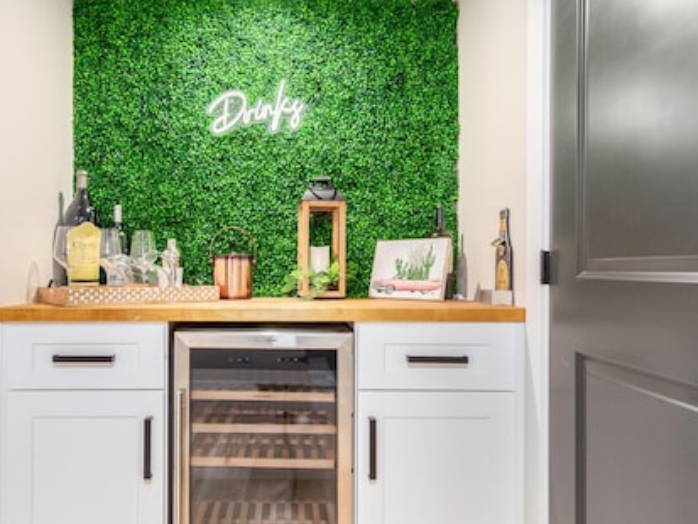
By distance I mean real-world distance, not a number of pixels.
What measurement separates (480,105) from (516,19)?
416 millimetres

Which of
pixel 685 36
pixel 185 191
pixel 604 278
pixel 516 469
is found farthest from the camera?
pixel 185 191

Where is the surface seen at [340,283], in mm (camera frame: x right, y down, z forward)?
(-39, 84, 2339)

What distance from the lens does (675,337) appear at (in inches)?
48.0

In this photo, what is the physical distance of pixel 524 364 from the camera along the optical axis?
1849 mm

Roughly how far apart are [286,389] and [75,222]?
1130 millimetres

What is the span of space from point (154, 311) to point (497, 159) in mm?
1271

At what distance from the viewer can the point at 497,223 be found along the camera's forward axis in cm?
214

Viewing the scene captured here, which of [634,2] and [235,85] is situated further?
[235,85]

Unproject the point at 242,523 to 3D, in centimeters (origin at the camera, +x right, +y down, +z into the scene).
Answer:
(-34, 82, 181)

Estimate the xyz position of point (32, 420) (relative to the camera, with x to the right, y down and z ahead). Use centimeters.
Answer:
(-96, 48, 168)

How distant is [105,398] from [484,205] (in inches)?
58.8

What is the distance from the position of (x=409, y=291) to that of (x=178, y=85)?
1294 millimetres

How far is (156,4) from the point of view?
7.96 feet

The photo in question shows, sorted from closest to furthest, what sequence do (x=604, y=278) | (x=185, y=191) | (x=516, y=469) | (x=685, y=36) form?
(x=685, y=36), (x=604, y=278), (x=516, y=469), (x=185, y=191)

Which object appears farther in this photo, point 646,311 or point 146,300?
point 146,300

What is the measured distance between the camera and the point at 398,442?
182 cm

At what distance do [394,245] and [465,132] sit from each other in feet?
1.81

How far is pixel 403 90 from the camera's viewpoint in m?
2.58

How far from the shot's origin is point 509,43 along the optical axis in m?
2.00

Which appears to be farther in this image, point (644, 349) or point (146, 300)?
point (146, 300)

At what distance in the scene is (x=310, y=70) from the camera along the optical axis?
254 centimetres

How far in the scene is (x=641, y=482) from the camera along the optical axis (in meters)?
1.34
